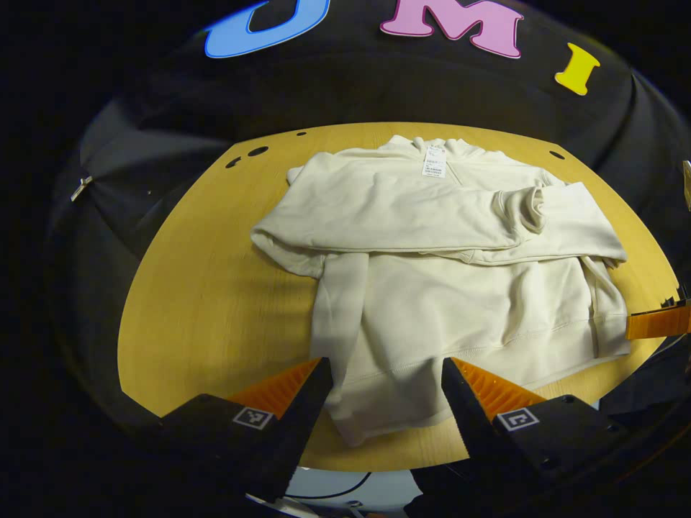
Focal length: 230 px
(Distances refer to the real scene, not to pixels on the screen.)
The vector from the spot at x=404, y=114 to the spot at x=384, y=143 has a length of 199 millimeters.
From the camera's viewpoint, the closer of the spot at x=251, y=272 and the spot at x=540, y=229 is the spot at x=540, y=229.
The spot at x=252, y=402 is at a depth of 82 millimeters.
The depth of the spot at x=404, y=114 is 518 millimeters.
